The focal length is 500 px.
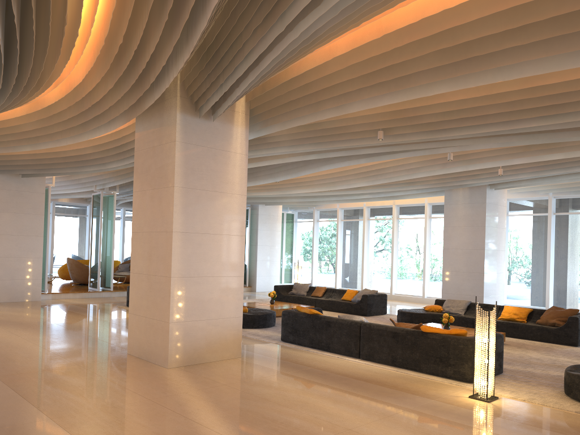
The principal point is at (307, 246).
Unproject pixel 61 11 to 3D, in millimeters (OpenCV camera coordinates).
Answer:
(-2812, -2692, 5743)

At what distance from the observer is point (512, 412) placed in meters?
5.42

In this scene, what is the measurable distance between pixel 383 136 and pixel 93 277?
12.1m

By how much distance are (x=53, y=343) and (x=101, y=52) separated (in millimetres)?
4768

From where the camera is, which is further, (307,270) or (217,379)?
(307,270)

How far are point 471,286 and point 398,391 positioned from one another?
8232 mm

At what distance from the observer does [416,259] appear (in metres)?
17.9

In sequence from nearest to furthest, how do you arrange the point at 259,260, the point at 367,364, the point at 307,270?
the point at 367,364
the point at 259,260
the point at 307,270

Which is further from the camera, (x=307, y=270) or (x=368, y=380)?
(x=307, y=270)

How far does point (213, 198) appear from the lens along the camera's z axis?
7343 millimetres

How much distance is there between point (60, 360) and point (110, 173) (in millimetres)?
8686

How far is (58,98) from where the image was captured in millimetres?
7895

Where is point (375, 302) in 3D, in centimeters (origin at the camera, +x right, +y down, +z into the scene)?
(181, 148, 1338)

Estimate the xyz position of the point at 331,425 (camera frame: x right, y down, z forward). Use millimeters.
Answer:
(232, 1715, 4807)

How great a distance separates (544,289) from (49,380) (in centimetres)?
1334

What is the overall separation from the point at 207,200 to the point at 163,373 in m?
2.47

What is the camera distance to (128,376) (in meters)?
6.40

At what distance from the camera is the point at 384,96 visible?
20.4 ft

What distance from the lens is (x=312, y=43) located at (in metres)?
5.10

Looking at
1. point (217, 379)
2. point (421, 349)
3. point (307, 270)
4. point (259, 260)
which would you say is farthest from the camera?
point (307, 270)

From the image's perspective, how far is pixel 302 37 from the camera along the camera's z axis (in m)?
4.60

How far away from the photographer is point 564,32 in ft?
14.7
